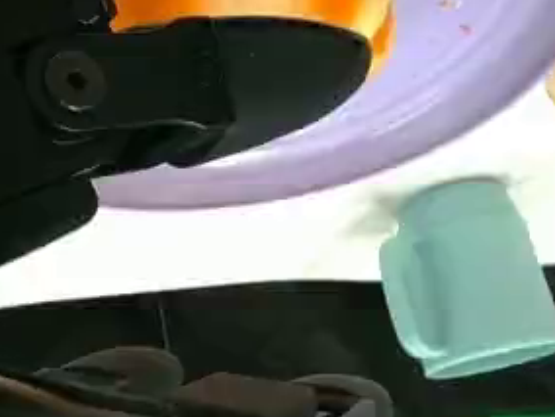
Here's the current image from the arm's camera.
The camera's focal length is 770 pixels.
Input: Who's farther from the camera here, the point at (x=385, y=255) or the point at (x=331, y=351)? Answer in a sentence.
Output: That would be the point at (x=331, y=351).
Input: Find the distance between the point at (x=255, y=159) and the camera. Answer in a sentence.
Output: That's 315 mm.
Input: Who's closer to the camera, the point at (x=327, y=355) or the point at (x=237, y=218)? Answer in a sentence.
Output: Pretty sure it's the point at (x=237, y=218).
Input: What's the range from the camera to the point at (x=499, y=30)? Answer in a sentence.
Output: The depth is 266 mm.
